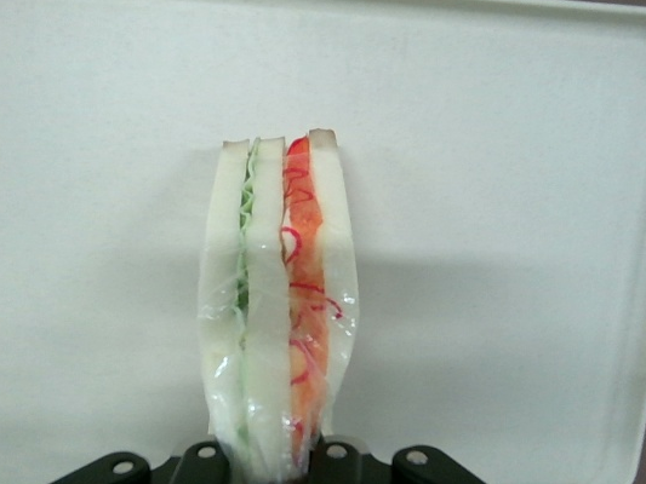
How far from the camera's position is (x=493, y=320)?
0.799 ft

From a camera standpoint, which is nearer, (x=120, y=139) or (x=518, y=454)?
(x=120, y=139)

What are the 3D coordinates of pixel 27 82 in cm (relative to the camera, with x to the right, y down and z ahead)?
(-12.7, -6.8, 20.0)

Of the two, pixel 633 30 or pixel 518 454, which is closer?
pixel 633 30

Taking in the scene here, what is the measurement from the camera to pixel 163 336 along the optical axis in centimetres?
22.3

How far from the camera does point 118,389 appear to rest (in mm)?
224

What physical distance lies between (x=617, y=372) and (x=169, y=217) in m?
0.250

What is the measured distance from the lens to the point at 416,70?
0.724ft

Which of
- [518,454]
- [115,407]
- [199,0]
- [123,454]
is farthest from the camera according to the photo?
[518,454]

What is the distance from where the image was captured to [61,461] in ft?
0.738

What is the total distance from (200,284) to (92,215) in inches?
4.28

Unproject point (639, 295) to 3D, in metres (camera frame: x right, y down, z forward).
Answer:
(0.168, 0.029, 0.252)

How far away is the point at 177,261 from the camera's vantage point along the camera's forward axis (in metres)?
0.219

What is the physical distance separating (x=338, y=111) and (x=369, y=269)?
0.076m

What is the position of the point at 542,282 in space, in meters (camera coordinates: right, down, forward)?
(0.113, 0.021, 0.244)

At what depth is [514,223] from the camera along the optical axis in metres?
0.237

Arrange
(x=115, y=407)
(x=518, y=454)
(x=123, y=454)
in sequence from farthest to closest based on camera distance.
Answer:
(x=518, y=454), (x=115, y=407), (x=123, y=454)

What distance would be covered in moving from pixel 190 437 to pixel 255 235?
148mm

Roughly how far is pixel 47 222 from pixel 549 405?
27.2cm

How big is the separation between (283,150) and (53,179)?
0.113m

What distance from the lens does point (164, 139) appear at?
8.29 inches

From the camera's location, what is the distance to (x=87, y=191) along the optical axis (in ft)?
0.687
